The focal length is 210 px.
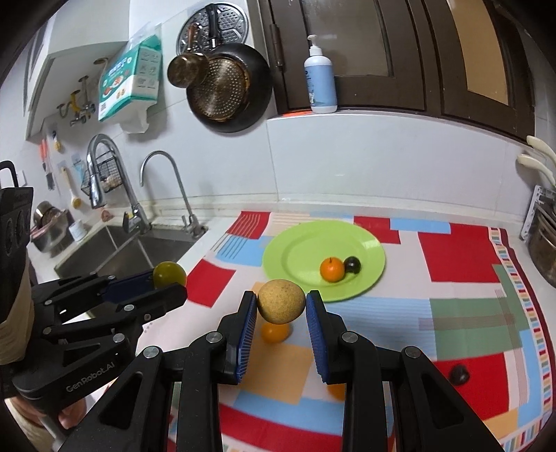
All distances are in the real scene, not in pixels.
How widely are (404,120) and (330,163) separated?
0.191m

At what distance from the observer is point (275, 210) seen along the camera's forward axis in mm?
535

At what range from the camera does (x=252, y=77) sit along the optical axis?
1.098 feet

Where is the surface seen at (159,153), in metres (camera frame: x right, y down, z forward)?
(-0.274, -0.194, 0.397)

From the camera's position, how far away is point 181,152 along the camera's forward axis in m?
0.538

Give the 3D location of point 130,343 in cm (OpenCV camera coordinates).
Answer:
(-7.3, 5.1, 7.6)

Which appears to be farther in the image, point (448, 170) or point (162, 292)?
point (448, 170)

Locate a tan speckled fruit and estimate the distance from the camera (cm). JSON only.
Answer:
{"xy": [280, 301], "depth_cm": 11.3}

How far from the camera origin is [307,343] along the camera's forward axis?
0.253 meters

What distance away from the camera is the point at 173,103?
44.6 cm

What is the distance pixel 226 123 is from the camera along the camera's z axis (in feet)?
1.380

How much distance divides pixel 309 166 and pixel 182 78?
34.9 centimetres

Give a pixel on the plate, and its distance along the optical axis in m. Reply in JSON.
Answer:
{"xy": [294, 250], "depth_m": 0.414}

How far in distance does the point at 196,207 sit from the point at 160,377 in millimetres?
625

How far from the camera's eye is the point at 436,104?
31.6 centimetres

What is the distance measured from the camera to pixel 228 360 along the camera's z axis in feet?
0.228

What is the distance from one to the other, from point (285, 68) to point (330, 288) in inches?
19.21

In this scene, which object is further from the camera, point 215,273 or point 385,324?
point 215,273

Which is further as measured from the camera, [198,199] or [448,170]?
[198,199]

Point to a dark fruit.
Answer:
(459, 374)
